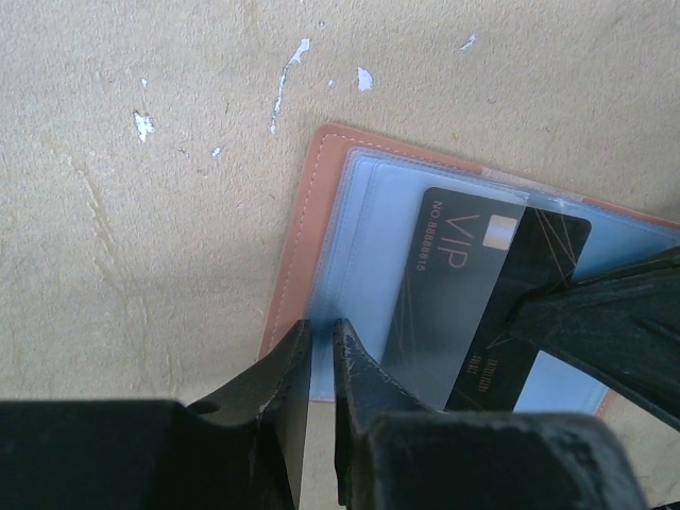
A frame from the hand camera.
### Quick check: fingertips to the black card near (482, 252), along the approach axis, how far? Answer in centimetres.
About 2.1 centimetres

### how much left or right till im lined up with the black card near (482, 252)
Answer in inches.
2.3 inches to the right

